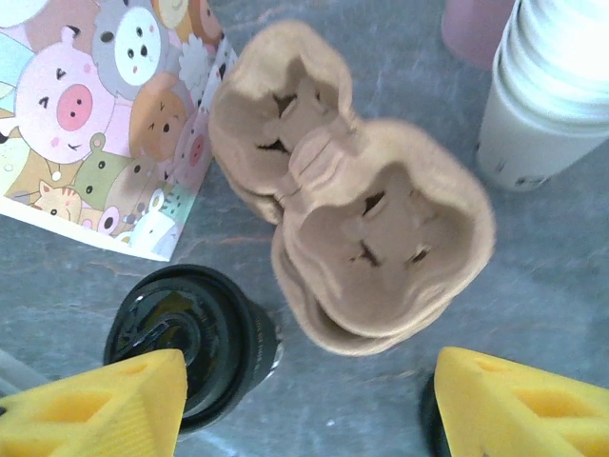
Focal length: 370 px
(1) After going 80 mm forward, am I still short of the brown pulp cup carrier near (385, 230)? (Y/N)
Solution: Y
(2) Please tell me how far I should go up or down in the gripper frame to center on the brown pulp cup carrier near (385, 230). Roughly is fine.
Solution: 4 cm down
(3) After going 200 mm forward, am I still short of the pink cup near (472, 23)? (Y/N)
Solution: Y
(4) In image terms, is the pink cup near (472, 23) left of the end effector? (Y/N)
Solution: N
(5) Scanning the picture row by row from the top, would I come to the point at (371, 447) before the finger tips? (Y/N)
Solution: N
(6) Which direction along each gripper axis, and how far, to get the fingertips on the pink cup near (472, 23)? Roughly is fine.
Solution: 14 cm to the right, 9 cm up, 28 cm forward
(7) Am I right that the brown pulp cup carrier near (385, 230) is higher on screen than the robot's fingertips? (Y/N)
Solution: Y
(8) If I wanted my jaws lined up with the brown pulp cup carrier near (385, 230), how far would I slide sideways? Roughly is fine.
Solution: 5 cm to the right
